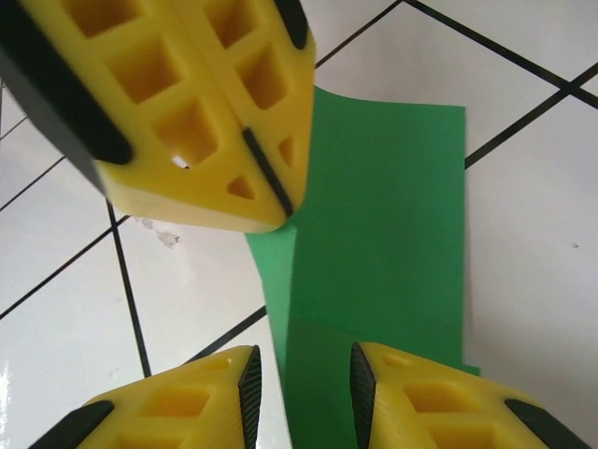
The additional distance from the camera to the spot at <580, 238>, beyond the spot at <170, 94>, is 0.050 m.
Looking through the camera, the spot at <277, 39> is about 0.073 m away.
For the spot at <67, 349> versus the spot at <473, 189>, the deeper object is the spot at <67, 349>.
